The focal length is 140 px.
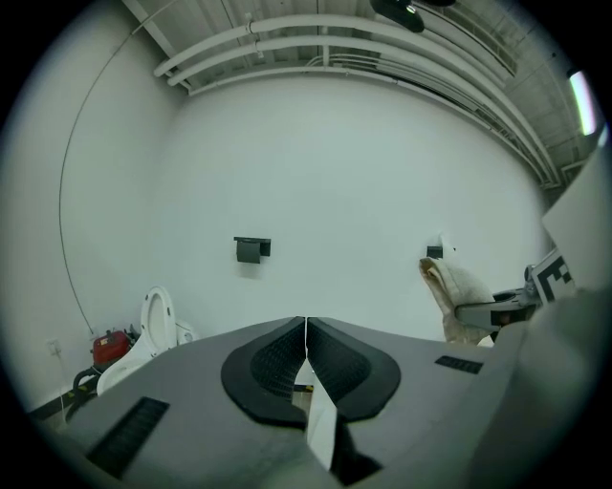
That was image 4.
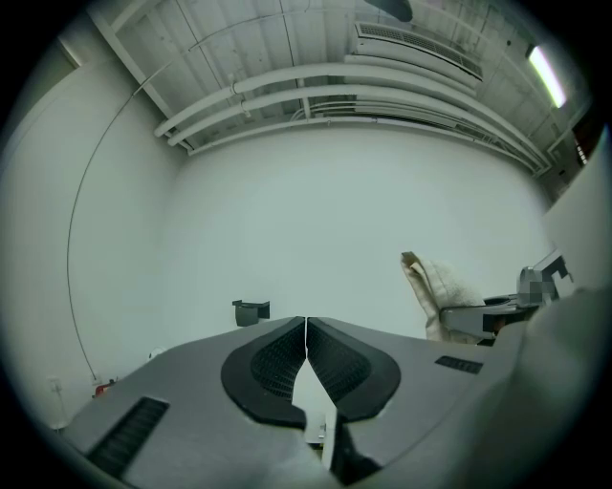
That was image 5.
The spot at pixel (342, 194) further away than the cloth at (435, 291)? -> yes
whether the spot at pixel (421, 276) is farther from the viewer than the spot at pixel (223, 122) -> no
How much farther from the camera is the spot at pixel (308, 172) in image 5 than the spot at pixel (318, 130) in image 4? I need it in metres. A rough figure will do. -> 0.19 meters
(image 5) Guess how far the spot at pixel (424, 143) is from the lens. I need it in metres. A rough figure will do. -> 1.01 meters
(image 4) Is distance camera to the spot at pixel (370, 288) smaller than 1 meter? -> yes
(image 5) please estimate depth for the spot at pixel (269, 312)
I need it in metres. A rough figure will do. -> 0.78 meters
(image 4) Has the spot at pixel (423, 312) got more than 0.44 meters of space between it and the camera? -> yes
